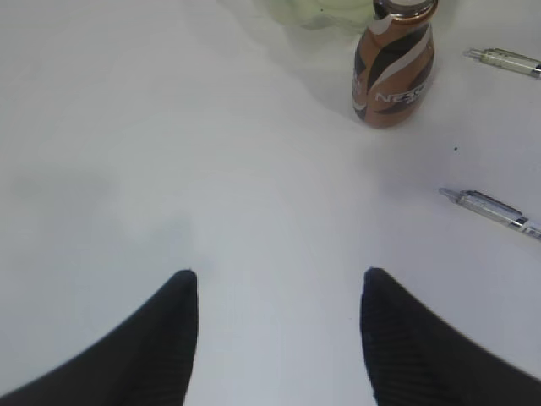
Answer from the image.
[request] Report the depth value at the coffee bottle at pixel [395, 50].
a) 10.6 inches
b) 4.9 inches
c) 22.9 inches
d) 49.6 inches
[reply] a)
[request] Sideways distance, fingertips to the grey pen at pixel [474, 200]?
a) 6.3 inches to the left
b) 6.3 inches to the right
[reply] b)
[request] How far forward until the jaws are level with the grey pen at pixel [474, 200]?
a) 8.3 inches
b) 4.3 inches
c) 16.0 inches
d) 2.2 inches
[reply] a)
[request] If I wanted my jaws lined up with the coffee bottle at pixel [395, 50], how far would I slide sideways?
a) 3.0 inches to the right
b) 3.0 inches to the left
[reply] a)
